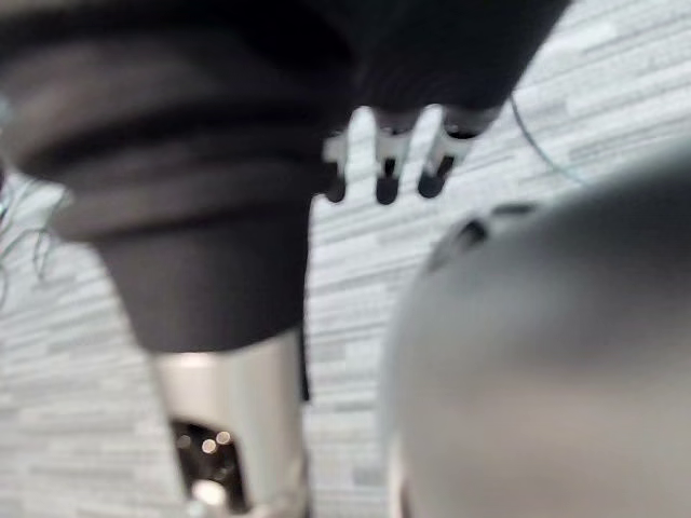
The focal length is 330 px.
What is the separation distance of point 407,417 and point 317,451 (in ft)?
1.980

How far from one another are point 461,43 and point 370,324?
58.6 cm

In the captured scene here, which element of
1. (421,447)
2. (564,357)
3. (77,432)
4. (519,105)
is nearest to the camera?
(564,357)

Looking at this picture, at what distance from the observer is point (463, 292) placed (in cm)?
9.8

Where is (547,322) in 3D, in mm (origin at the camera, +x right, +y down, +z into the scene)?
(48, 12, 74)

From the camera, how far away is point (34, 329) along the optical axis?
1.087 metres

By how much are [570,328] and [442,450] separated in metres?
0.046

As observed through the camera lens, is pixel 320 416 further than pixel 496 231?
Yes

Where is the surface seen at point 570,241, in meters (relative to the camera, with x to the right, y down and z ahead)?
(0.060, -0.008, 0.083)

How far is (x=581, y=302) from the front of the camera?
0.072 metres

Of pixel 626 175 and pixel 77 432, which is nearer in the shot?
pixel 626 175

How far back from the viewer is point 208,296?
0.158ft

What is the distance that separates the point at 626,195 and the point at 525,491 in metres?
0.079

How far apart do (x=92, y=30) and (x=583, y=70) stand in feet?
2.640

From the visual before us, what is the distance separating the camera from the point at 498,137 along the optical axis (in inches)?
24.11

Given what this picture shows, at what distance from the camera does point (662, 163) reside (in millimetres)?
137

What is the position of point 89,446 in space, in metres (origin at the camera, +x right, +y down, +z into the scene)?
(-0.680, 0.482, 0.886)

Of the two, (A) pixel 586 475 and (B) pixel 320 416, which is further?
(B) pixel 320 416

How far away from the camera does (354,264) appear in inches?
26.43

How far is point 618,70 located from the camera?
0.562 m

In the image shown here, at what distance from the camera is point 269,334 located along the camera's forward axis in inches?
2.08

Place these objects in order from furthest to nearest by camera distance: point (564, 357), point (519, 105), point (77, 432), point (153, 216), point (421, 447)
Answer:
point (77, 432)
point (519, 105)
point (421, 447)
point (564, 357)
point (153, 216)

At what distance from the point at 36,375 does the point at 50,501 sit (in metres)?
0.382
